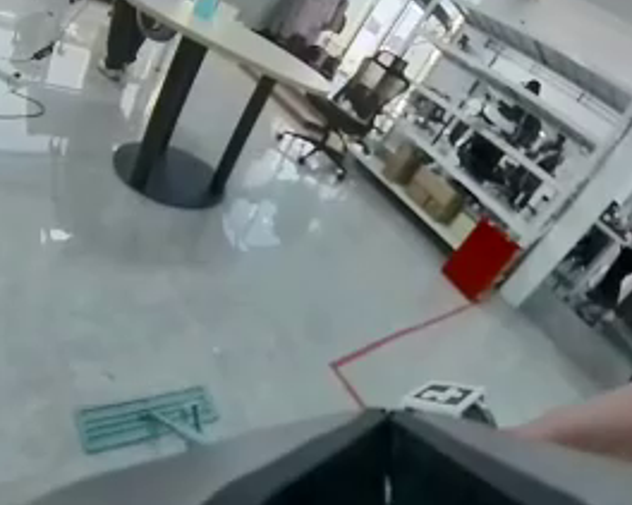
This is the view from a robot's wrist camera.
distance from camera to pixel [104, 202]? 1.24 m
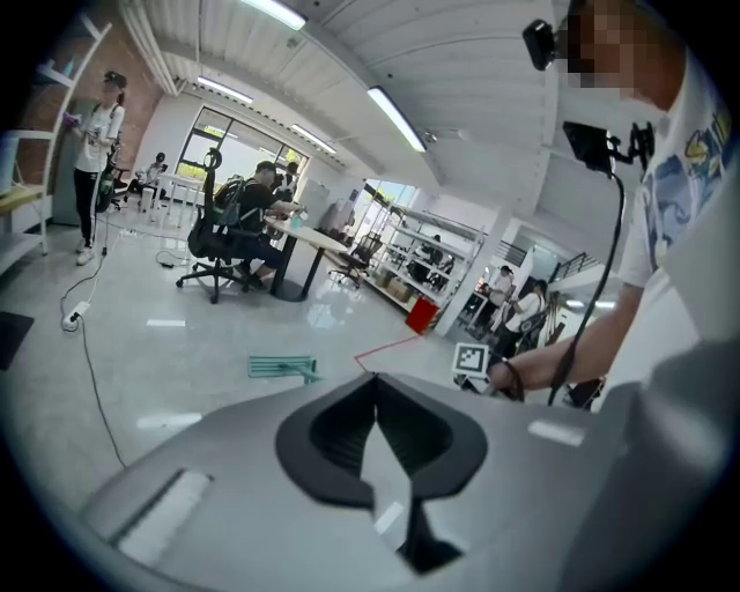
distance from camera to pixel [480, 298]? 2.74 m
